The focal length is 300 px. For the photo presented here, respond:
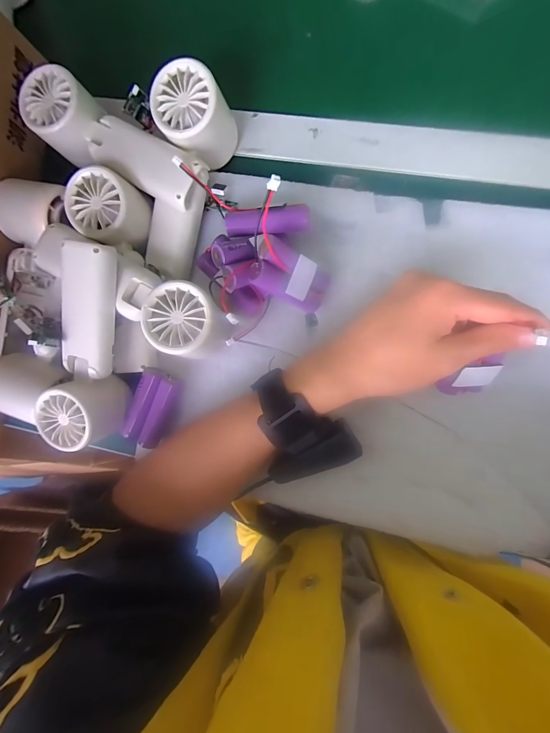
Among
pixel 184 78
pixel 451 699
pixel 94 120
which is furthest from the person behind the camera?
pixel 94 120

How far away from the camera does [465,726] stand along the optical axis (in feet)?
0.483

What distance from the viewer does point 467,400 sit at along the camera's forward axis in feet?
0.874

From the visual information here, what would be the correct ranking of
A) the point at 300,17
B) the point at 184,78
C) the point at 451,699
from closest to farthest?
the point at 451,699, the point at 184,78, the point at 300,17

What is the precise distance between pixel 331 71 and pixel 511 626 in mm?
691

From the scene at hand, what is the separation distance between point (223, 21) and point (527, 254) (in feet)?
1.628

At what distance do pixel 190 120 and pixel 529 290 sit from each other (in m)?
0.300

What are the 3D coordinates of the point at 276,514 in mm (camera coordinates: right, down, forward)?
(1, 196, 398)

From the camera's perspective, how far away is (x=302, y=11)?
436 mm

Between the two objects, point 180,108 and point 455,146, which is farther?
point 455,146

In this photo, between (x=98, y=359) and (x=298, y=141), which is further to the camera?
(x=298, y=141)

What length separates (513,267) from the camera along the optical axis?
0.789 ft

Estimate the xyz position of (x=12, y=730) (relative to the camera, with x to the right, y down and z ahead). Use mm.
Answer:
(-126, 175, 145)

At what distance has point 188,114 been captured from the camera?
233mm

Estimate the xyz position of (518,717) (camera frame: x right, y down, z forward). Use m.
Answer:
(0.112, 0.162, 0.139)

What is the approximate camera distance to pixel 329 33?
45.4cm

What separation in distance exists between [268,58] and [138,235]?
0.426 m

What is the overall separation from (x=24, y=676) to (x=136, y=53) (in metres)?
0.609

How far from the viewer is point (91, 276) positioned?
0.738 ft

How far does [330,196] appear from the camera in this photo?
0.864ft

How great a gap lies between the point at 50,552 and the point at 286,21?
0.692 metres

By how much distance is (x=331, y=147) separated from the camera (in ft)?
0.883

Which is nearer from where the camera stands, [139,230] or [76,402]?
[76,402]
